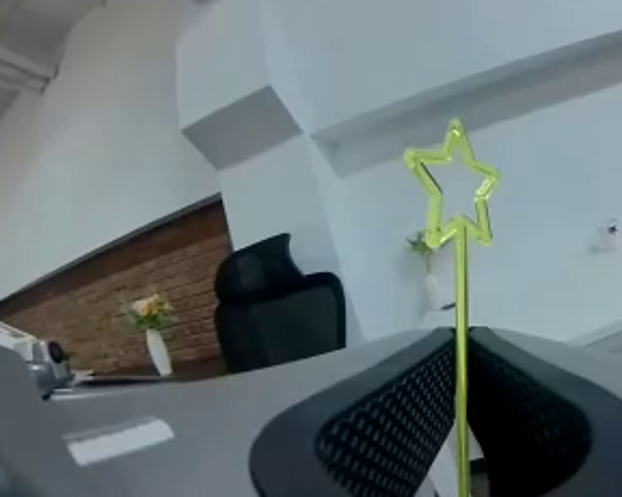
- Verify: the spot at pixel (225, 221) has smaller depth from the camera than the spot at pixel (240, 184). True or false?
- false
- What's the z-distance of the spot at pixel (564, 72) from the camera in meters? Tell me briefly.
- Depth: 0.817 m.
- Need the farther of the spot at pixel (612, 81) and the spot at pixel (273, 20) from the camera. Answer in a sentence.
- The spot at pixel (273, 20) sits farther back.
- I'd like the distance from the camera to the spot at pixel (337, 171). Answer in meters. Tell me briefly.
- Around 1.290 m.
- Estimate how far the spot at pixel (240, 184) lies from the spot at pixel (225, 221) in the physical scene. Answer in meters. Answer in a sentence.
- That's roughly 0.285 m.
